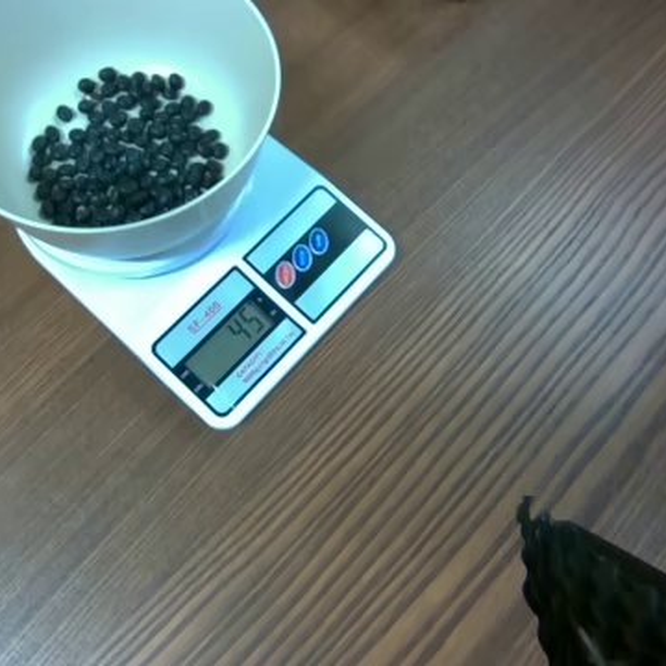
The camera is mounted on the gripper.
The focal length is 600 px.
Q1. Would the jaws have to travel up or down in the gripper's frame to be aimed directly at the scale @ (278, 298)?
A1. down

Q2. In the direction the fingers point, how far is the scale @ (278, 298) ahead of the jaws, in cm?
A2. 24.2 cm

